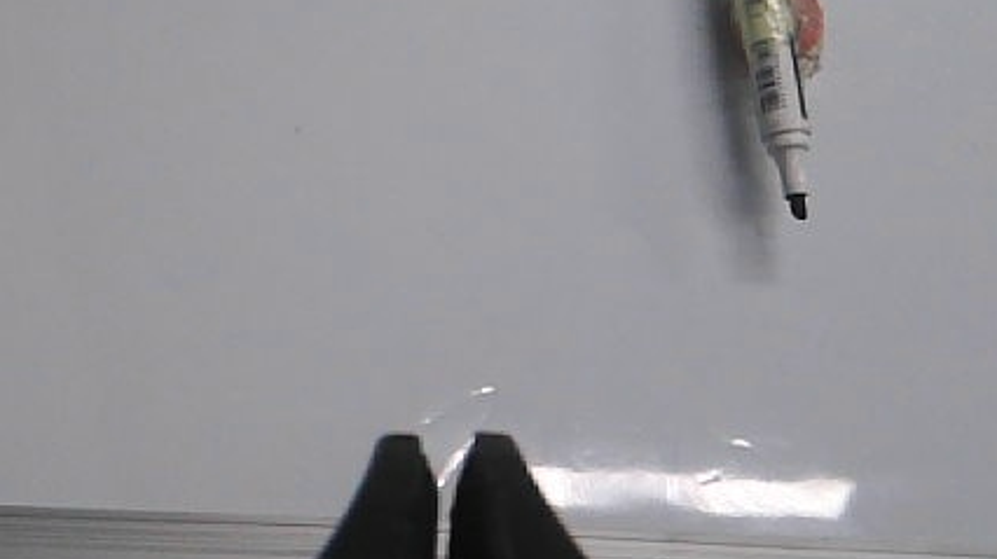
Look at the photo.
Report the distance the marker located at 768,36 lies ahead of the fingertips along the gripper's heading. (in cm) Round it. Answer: 25 cm
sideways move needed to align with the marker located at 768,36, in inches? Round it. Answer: right 4 in
